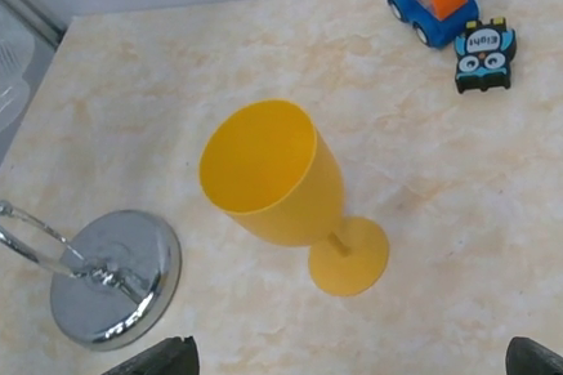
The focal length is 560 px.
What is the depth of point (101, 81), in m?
0.703
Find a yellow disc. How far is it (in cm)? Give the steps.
Pixel: (344, 273)
Edge pixels: (317, 285), (383, 232)
Size in pixels = √((383 − 317)² + (285 − 232)²) = 85 px
Physical size ≈ 7.4 cm
Depth = focal length × physical size / size in pixels = 560 × 7.4 / 85 = 48.8 cm
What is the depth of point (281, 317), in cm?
49.0
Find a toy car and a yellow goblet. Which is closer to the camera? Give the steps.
Toy car: at (485, 48), depth ≈ 50.4 cm
Yellow goblet: at (268, 168), depth ≈ 39.4 cm
Compare the depths: 39.4 < 50.4
Closer: yellow goblet
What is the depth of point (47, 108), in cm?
72.1
